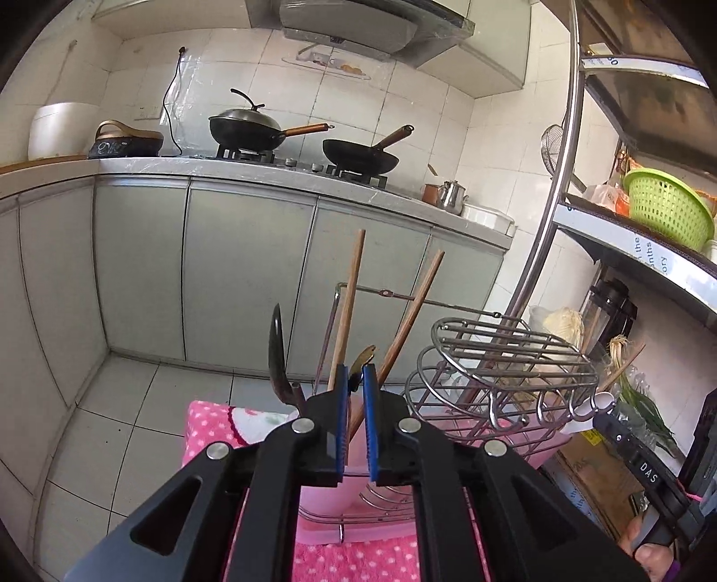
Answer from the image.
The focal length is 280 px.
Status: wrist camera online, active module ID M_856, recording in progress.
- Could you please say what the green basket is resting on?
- The green basket is on a metal shelf.
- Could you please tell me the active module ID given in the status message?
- M_856
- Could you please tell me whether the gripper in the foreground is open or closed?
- Nearly closed
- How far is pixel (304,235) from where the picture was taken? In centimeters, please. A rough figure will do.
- 80cm
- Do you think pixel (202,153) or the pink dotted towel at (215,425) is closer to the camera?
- the pink dotted towel at (215,425)
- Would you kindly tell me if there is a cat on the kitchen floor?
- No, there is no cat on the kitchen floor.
